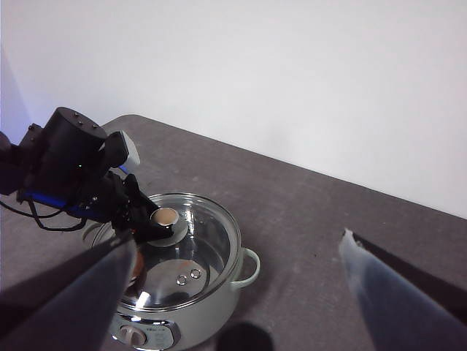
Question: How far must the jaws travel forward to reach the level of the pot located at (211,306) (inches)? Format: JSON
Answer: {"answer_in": 10.3}

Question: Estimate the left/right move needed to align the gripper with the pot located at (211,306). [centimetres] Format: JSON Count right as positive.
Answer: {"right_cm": -3.9}

